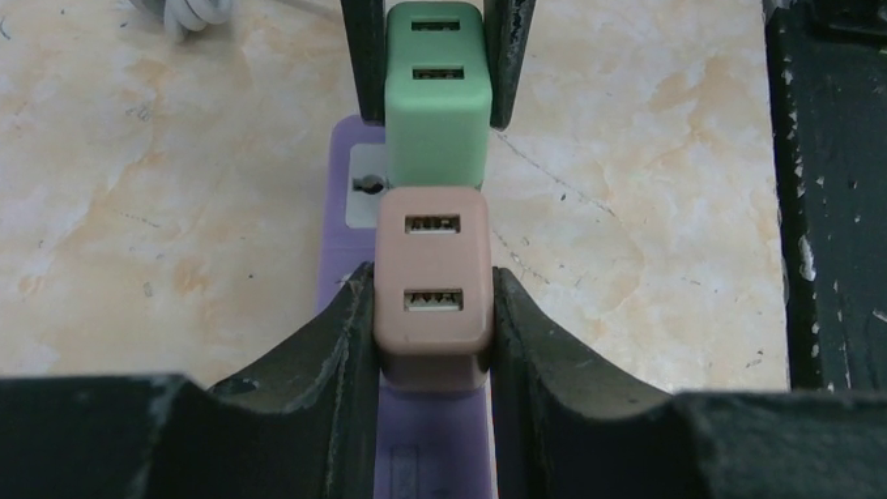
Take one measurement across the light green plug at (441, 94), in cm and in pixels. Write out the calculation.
True size ≈ 2.4 cm
Edges: (386, 94), (491, 94)
Size in the image = 491 − 386 = 105 px
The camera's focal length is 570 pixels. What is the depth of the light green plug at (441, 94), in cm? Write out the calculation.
Distance from the camera = focal length × true size ÷ size in the image = 570 × 2.4 ÷ 105 = 13.0 cm
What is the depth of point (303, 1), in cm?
28.4
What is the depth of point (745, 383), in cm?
18.3
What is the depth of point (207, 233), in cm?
21.3
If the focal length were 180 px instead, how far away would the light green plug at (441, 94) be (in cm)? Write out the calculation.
Distance from the camera = focal length × true size ÷ size in the image = 180 × 2.4 ÷ 105 = 4.1 cm
